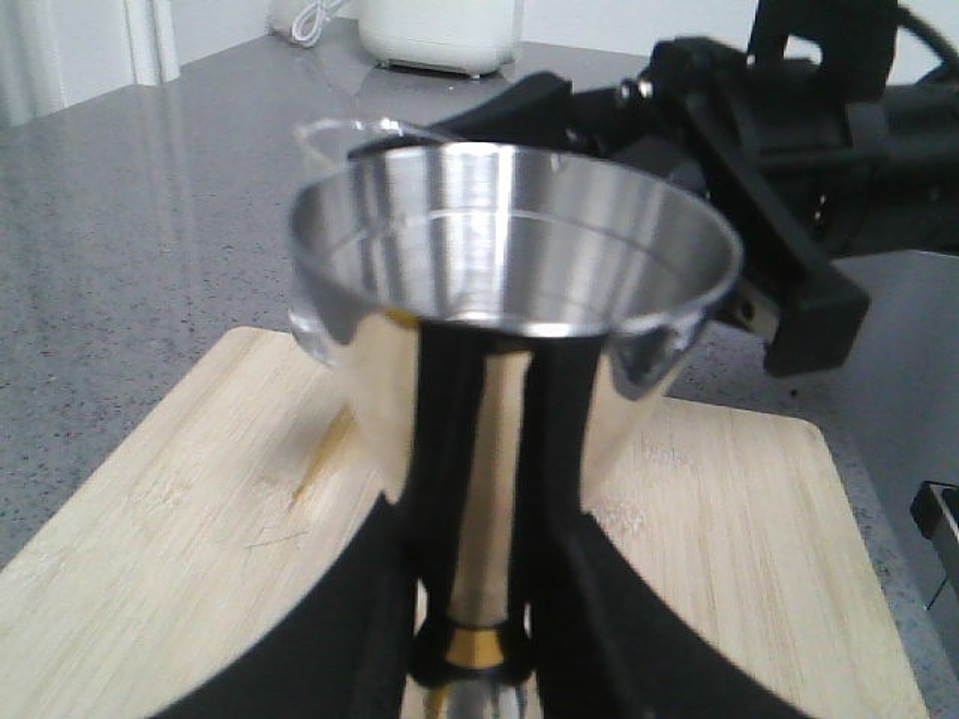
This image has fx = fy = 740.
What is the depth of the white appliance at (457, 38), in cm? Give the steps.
Physical size: about 19.9 cm
Edge pixels: (361, 38), (517, 38)
Size in the image = 517 - 361 = 156 px
Depth = focal length * physical size / size in the image = 740 * 19.9 / 156 = 94.4 cm
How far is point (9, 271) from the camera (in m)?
0.423
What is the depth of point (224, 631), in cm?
21.8
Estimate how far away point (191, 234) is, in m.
0.487
